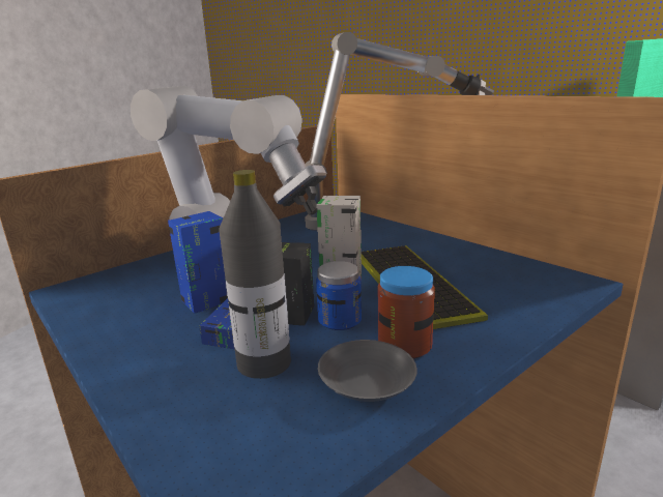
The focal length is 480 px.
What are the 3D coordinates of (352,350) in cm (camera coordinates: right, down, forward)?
(3.3, 16.1, 75.5)

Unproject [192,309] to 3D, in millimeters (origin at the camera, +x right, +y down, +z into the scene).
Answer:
(-276, 120, 922)

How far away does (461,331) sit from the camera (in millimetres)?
833

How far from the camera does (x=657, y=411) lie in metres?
1.992

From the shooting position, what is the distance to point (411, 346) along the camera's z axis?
2.448 ft

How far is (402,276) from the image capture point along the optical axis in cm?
74.6

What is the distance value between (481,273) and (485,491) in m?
0.839

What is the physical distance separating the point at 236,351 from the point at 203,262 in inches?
9.46

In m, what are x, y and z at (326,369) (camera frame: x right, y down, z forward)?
(-0.008, 0.181, 0.712)

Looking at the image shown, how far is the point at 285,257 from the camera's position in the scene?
32.45 inches

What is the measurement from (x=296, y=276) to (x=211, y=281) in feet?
0.652

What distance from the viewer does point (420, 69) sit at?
4.270ft

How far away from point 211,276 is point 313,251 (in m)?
0.346

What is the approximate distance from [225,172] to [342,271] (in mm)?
617

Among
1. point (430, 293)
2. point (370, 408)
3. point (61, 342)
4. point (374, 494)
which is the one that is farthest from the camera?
point (374, 494)

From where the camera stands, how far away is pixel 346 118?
59.27 inches

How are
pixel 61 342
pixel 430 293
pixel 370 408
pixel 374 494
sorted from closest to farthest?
pixel 370 408
pixel 430 293
pixel 61 342
pixel 374 494

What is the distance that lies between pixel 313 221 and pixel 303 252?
1.644 ft

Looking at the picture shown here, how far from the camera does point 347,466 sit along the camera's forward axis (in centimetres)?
56.4

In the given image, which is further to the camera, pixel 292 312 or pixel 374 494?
pixel 374 494

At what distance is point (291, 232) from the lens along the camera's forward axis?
4.412 feet

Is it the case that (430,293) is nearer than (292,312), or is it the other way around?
(430,293)

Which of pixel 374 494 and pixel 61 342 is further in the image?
pixel 374 494
